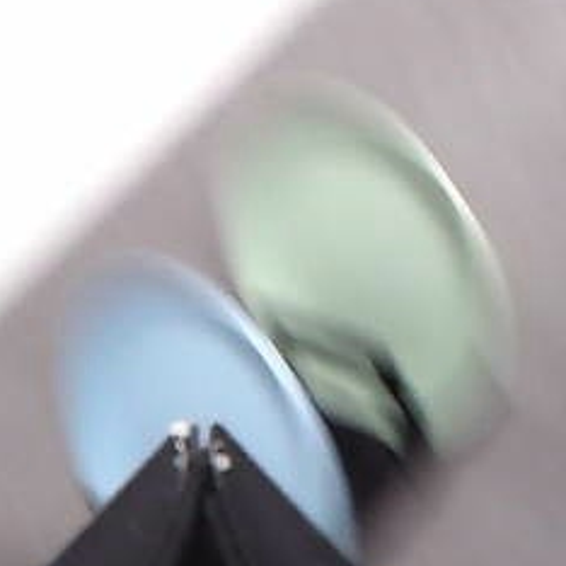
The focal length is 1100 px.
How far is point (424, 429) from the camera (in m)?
0.661
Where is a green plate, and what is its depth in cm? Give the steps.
Pixel: (356, 250)
Opposite edges: (259, 120), (480, 425)
Apparent size = √((480 - 259)² + (425 - 120)²) = 377 px
Physical size ≈ 23.6 cm
Distance = focal length · physical size / apparent size = 1100 · 23.6 / 377 = 68.9 cm
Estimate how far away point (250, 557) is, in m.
0.096
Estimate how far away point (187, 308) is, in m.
0.588
